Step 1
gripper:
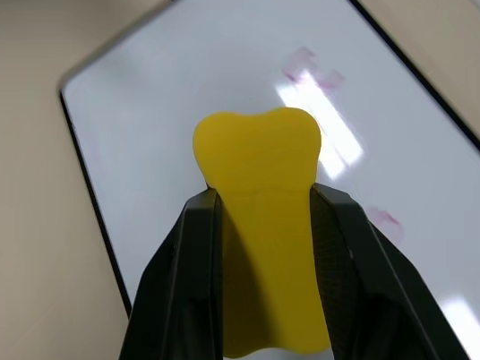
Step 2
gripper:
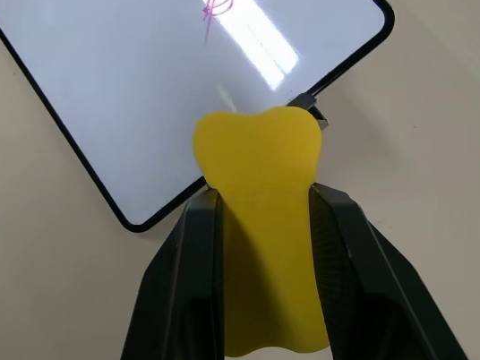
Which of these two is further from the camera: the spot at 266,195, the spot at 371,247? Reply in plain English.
It's the spot at 266,195.
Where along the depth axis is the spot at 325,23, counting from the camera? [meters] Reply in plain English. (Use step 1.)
I'd estimate 0.21 metres.
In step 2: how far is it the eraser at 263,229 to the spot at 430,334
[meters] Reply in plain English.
About 0.05 metres.
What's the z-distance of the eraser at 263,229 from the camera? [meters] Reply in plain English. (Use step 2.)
0.10 metres or so.
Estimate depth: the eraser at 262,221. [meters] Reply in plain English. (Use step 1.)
Estimated at 0.10 metres.
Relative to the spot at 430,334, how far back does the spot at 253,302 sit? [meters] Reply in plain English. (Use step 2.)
Close to 0.03 metres.
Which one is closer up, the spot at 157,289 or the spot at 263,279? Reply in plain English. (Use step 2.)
Looks like the spot at 157,289.
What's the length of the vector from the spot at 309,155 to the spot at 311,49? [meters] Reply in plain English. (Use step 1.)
Looks like 0.13 metres.
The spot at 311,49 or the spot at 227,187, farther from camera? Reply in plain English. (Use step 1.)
I think the spot at 311,49.
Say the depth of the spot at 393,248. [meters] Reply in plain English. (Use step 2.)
It's roughly 0.07 metres from the lens.
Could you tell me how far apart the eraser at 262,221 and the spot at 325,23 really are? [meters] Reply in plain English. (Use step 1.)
About 0.16 metres.
